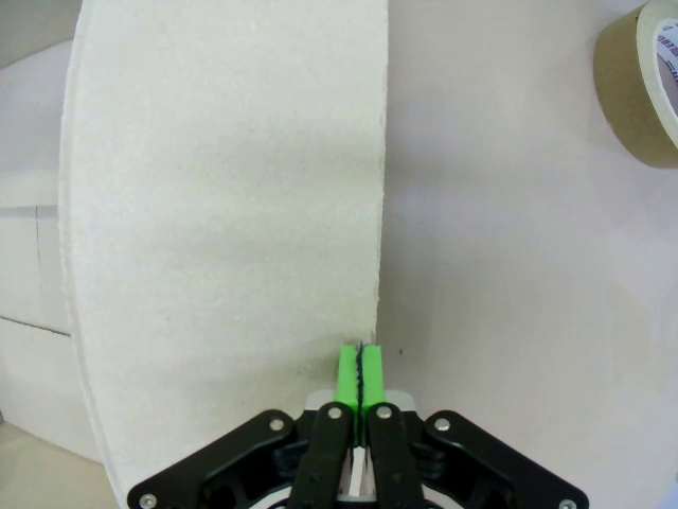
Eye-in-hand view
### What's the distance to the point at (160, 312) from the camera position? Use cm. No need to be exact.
12 cm

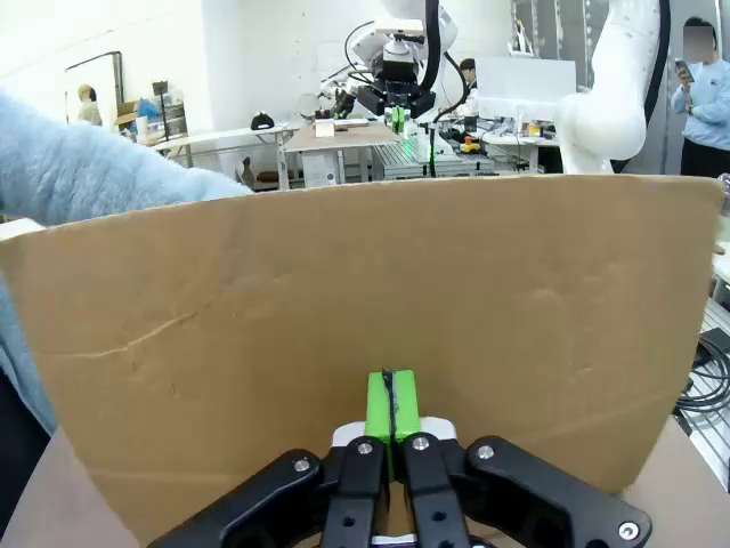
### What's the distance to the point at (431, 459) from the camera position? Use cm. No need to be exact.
10 cm

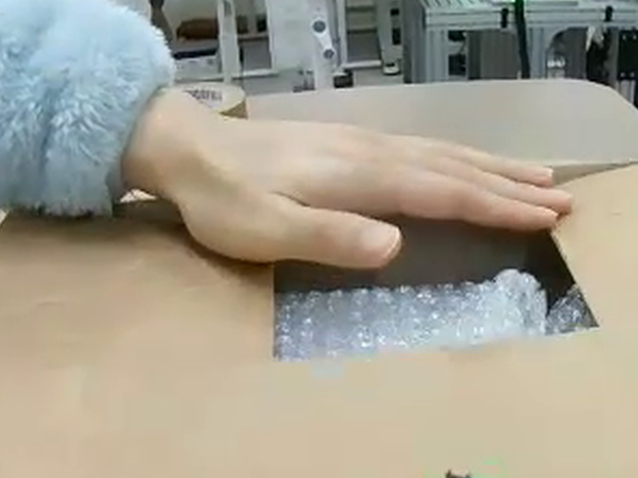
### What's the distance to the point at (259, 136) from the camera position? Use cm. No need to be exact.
32 cm

